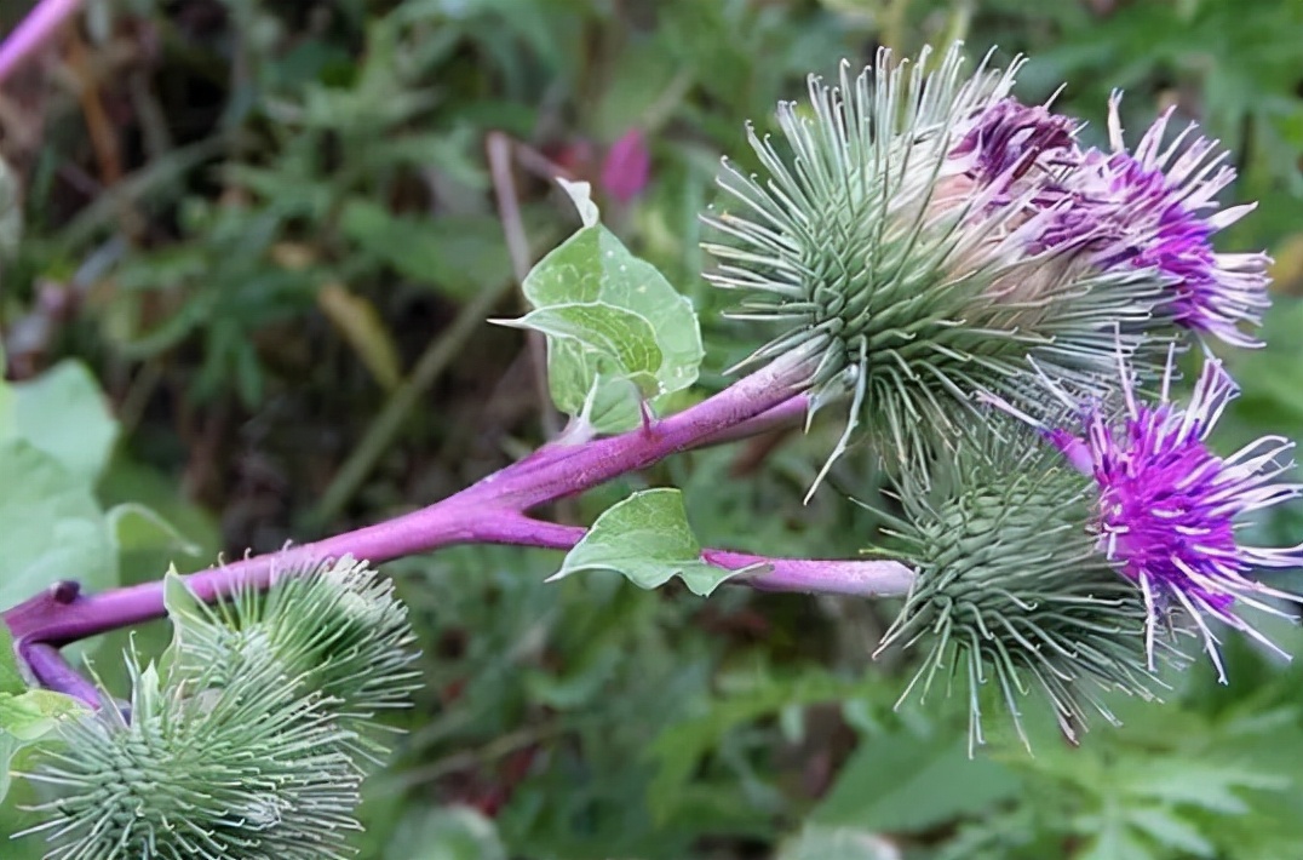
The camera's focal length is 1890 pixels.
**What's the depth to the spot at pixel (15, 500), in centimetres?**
19.4 centimeters

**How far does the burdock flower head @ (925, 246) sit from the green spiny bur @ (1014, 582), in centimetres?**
3.0 centimeters

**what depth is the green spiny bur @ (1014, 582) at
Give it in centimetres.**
16.6 centimeters

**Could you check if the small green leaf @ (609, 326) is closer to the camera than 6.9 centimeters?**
no

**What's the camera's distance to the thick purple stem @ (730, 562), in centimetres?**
16.8 centimeters

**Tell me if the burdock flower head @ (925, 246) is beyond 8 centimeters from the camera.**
yes

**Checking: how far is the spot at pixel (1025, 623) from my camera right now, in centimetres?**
16.6 centimeters

